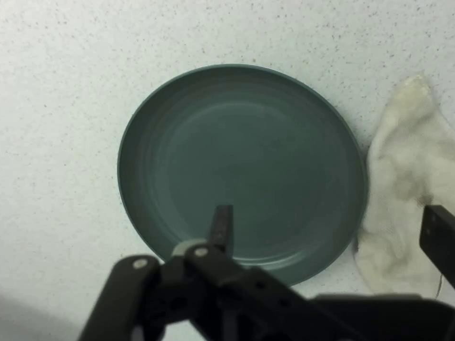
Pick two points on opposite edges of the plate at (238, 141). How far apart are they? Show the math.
True size ≈ 25.5 cm
Edge pixels: (121, 145), (366, 193)
Size in pixels = √((366 − 121)² + (193 − 145)²) = 250 px
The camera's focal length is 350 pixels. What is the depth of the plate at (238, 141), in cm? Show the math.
Depth = focal length × true size ÷ size in pixels = 350 × 25.5 ÷ 250 = 35.7 cm
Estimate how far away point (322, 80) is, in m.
0.331
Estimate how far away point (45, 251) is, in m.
0.460
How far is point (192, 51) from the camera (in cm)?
33.5
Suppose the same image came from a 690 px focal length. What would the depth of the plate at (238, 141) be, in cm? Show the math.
Depth = focal length × true size ÷ size in pixels = 690 × 25.5 ÷ 250 = 70.4 cm
